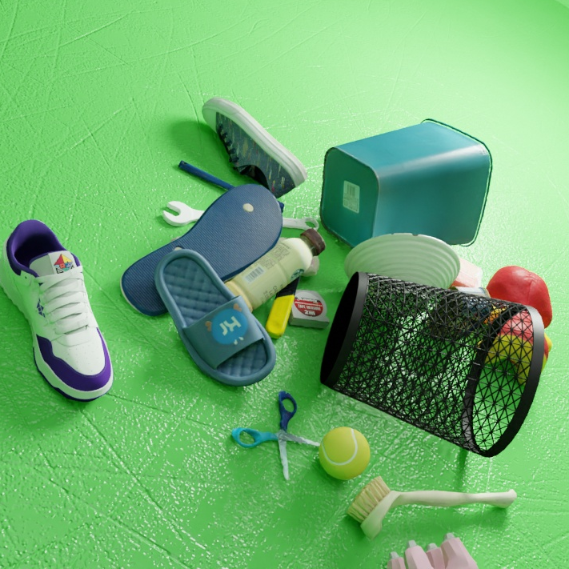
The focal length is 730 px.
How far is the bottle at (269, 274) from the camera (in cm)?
105.8
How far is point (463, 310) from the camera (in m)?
1.143
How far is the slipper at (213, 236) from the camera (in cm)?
107.6
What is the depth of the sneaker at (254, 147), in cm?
126.4
